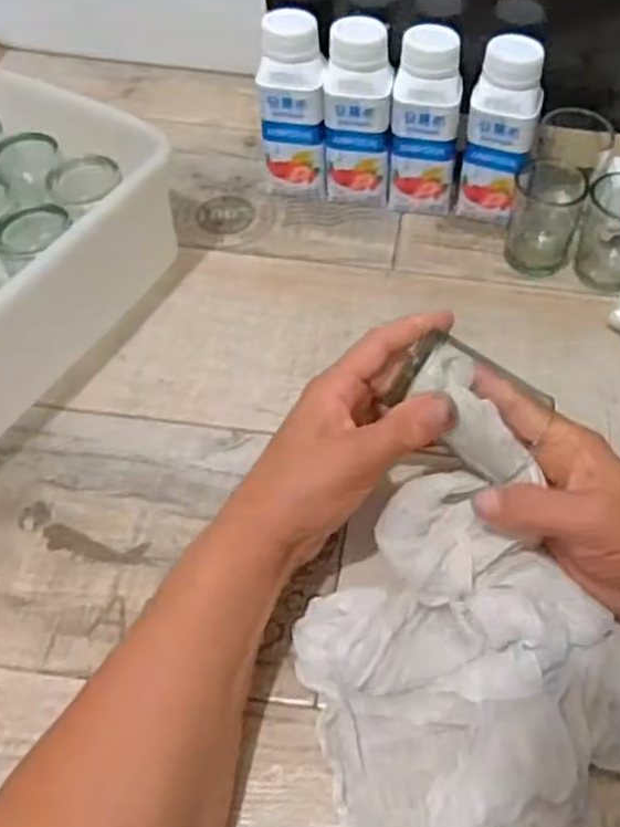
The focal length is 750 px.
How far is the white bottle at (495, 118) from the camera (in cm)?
56.2
